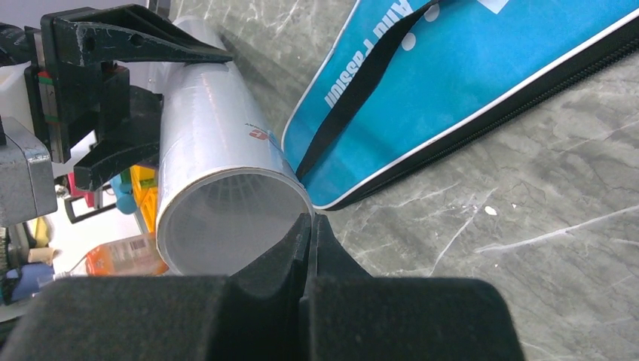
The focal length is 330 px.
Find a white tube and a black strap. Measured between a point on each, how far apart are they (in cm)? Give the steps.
White tube: at (233, 201), depth ≈ 17.1 cm
Black strap: at (367, 78), depth ≈ 25.8 cm
Offset across the image ≈ 12.2 cm
Depth offset = 25.8 - 17.1 = 8.7 cm
Total distance = √(offset across the image² + depth offset²) = √(12.2² + 8.7²) = 15.0 cm
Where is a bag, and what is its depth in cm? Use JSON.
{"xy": [433, 71], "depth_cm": 22.2}
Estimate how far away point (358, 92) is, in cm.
26.6
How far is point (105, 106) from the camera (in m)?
0.24
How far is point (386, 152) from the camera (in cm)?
25.6
